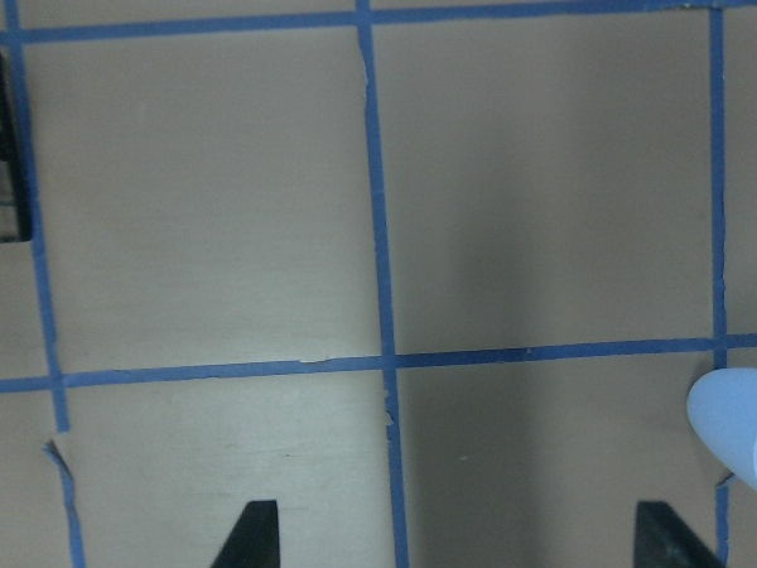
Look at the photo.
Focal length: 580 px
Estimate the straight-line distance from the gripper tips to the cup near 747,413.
around 26.0 centimeters
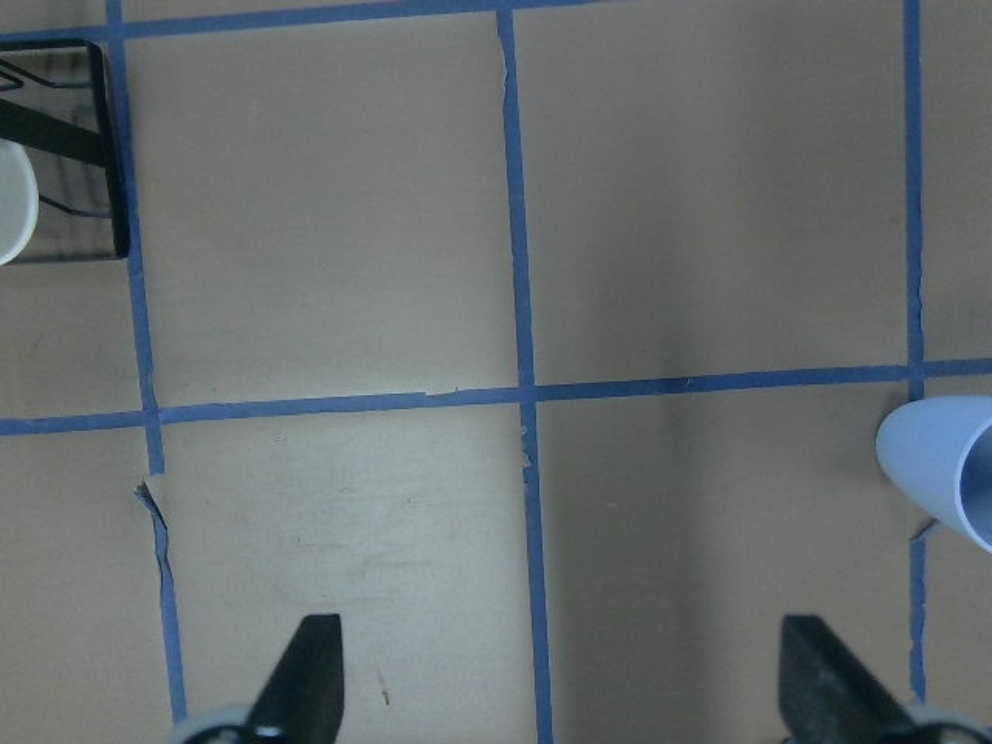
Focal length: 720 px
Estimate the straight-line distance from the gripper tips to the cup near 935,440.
around 30.3 centimeters
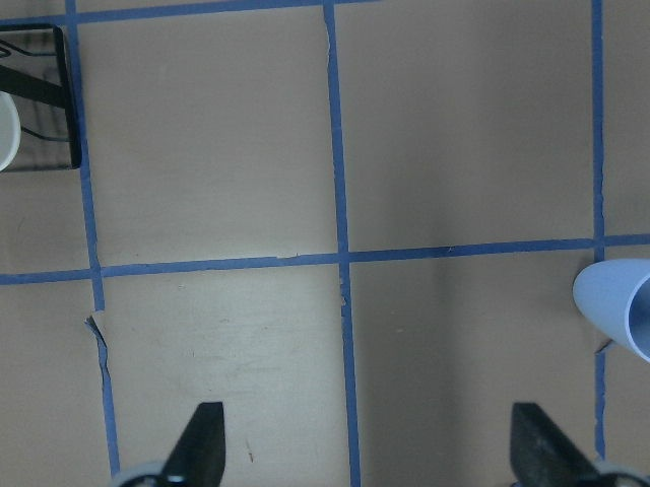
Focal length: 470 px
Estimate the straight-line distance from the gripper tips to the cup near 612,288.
around 30.1 centimeters
